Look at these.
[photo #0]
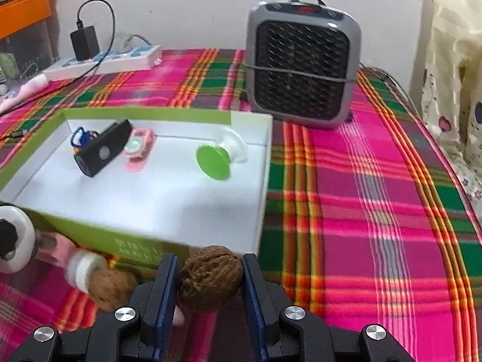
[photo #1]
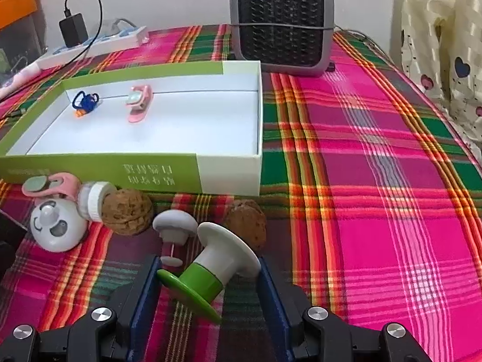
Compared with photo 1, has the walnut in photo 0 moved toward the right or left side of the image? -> right
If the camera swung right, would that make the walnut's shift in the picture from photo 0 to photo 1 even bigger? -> yes
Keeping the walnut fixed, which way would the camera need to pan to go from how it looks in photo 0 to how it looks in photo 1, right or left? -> right
